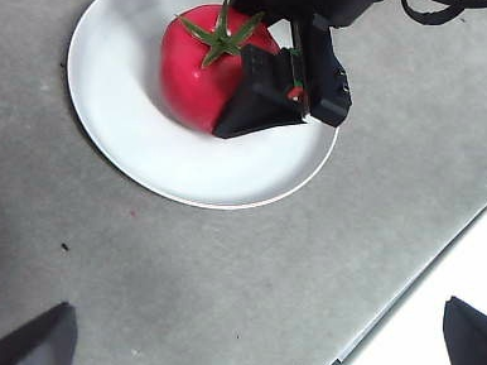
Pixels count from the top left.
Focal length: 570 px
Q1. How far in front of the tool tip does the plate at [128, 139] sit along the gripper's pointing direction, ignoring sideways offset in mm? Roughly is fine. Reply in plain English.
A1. Counting only the direction the gripper points, the plate at [128, 139] is ahead of the jaw tips by 239 mm.

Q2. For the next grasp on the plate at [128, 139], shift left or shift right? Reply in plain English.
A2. In this image, the plate at [128, 139] sits on the gripper's left.

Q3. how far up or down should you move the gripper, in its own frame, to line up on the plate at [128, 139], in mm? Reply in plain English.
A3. The up/down offset of the plate at [128, 139] from the tool axis, in the end effector's frame, is 32 mm down.

